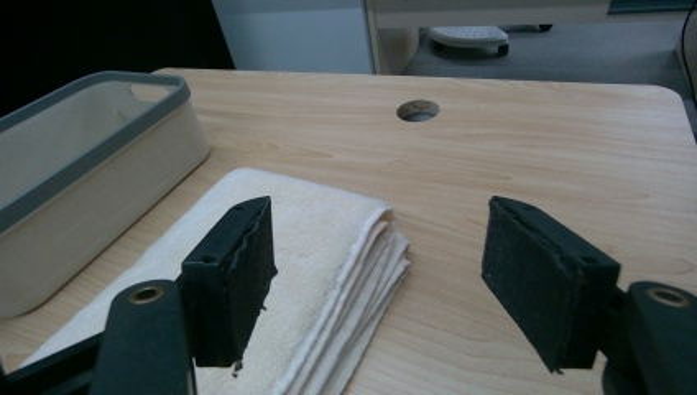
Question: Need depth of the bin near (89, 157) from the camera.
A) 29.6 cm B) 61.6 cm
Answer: A

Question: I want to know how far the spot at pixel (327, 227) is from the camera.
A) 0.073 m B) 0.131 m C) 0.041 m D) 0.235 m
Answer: D

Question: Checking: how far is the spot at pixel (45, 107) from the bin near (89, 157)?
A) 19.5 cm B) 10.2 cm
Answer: A

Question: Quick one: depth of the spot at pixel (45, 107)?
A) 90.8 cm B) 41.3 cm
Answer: B

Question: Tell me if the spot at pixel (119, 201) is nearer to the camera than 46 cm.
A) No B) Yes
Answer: B

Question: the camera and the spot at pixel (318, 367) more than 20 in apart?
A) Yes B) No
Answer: B

